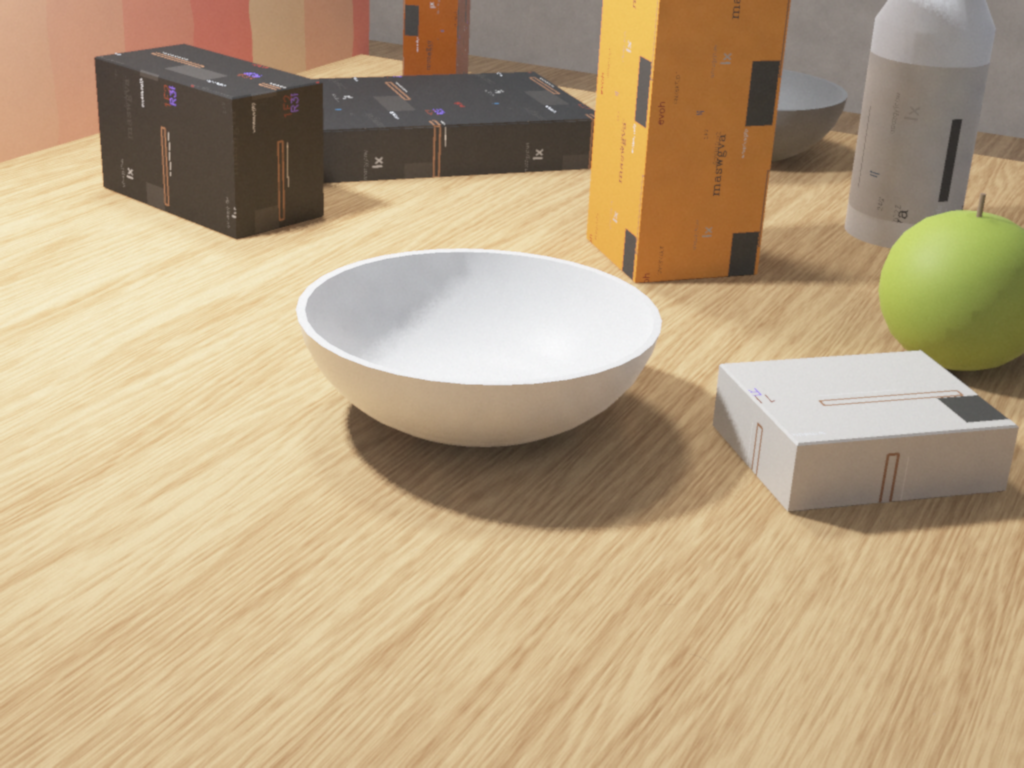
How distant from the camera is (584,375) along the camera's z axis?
0.51 metres

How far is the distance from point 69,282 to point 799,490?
1.198 feet

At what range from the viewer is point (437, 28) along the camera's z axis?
100.3 cm

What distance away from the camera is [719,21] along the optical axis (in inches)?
26.81

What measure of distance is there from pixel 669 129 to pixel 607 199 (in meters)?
0.07

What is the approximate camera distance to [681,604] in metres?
0.46

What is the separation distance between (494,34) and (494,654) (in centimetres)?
410.3

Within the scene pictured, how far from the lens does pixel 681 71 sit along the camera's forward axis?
0.69m

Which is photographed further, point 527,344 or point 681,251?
point 681,251

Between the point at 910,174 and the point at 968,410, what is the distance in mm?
268

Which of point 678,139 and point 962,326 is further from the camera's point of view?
point 678,139

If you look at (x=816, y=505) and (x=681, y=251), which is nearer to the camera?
(x=816, y=505)

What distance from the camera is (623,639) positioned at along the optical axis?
0.44 metres

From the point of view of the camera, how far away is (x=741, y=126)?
707mm

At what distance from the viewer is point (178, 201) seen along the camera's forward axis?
780 mm

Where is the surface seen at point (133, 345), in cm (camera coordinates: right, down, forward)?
(-16.2, -1.6, 62.6)

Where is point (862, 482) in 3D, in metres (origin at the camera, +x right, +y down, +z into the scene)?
(0.125, 0.035, 0.522)
